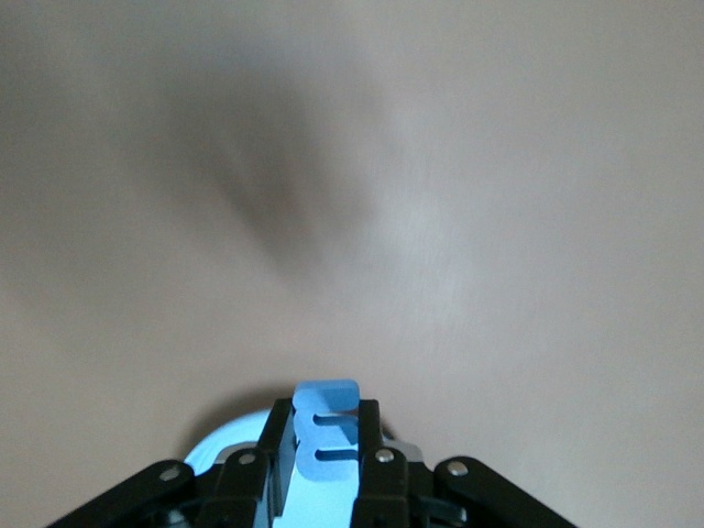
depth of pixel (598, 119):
27.5 centimeters
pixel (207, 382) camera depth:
31.6 centimeters
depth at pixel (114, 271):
29.2 centimeters
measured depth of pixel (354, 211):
28.6 centimeters
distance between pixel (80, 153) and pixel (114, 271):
8.0 centimeters
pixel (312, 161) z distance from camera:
27.7 centimeters
